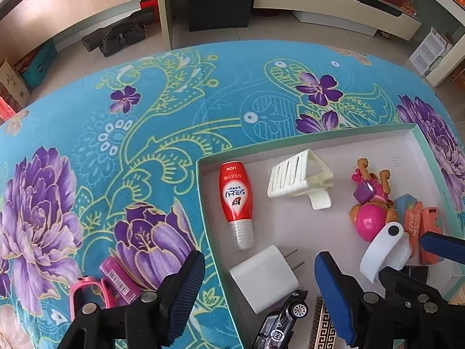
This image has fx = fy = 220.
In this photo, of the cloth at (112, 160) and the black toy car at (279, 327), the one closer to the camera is the black toy car.
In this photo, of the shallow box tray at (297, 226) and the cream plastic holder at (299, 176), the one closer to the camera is the cream plastic holder.
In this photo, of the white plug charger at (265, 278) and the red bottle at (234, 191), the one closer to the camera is the white plug charger.
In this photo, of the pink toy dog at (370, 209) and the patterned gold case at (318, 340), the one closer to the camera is the patterned gold case.
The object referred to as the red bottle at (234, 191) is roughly 7.5 centimeters long.
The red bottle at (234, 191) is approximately 2.6 centimeters in width.
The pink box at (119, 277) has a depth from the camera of 15.6 centimeters.
